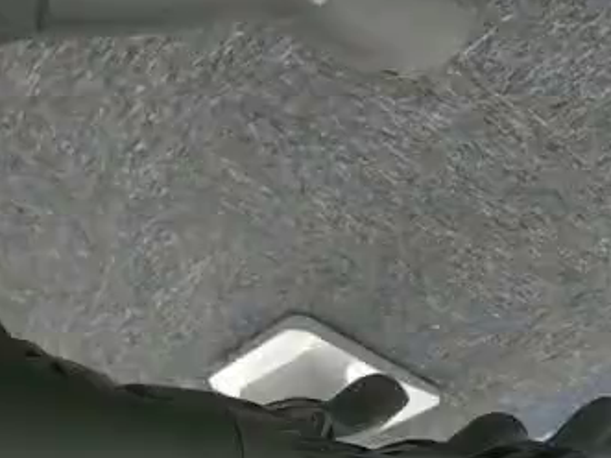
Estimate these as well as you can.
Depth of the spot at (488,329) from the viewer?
113.5 cm
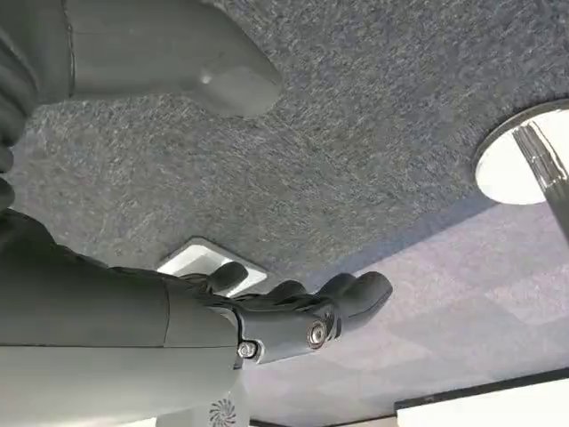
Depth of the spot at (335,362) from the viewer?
189.2 cm
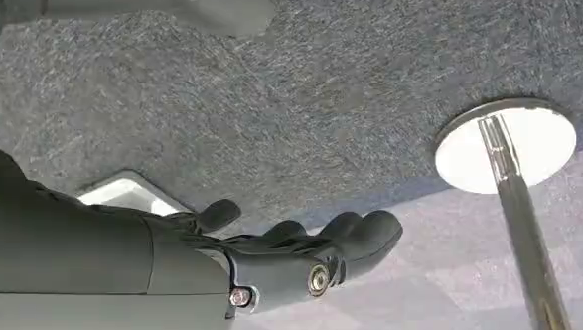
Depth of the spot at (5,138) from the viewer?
109.6 cm
